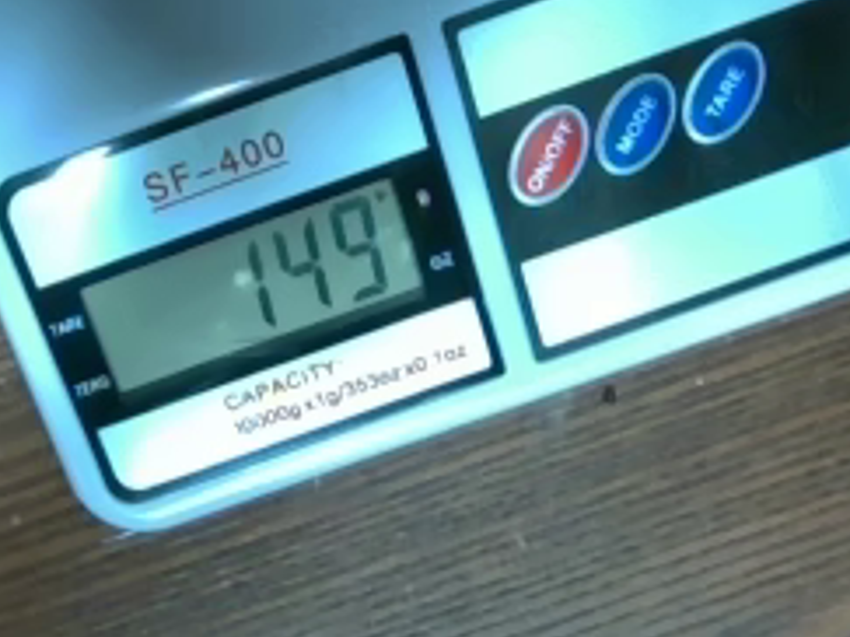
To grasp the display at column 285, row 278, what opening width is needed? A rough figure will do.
2 cm
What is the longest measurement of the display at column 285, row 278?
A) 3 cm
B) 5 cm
B
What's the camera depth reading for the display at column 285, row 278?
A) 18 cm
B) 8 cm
A
